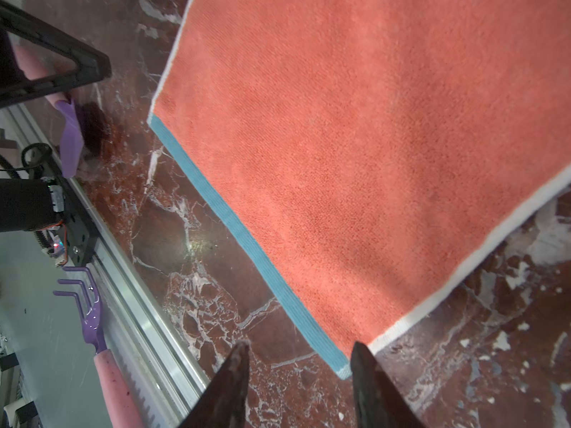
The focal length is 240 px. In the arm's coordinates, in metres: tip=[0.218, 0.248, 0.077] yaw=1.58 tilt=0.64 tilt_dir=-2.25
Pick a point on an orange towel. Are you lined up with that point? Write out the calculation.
Orange towel: at (373, 131)
Going straight down, the gripper lands at: (347, 293)
Gap right in the picture ~ 0.016 m
Gap up in the picture ~ 0.091 m
Picture right, in the arm's axes = (cos(yaw), sin(yaw)) = (cos(1.58), sin(1.58)) = (-0.009, 1.000)
Picture up, in the arm's axes = (-sin(yaw), cos(yaw)) = (-1.000, -0.009)
Move = gap right * picture right + gap up * picture up = 0.016 * (-0.009, 1.000) + 0.091 * (-1.000, -0.009) = (-0.091, 0.015) m
Target = tip + move = (0.218, 0.248) + (-0.091, 0.015) = (0.127, 0.263) m
Distance to move = sqrt((-0.091)**2 + 0.015**2) = 0.092 m
Lined up (within 0.02 m)? 0.092 >= 0.02, so no
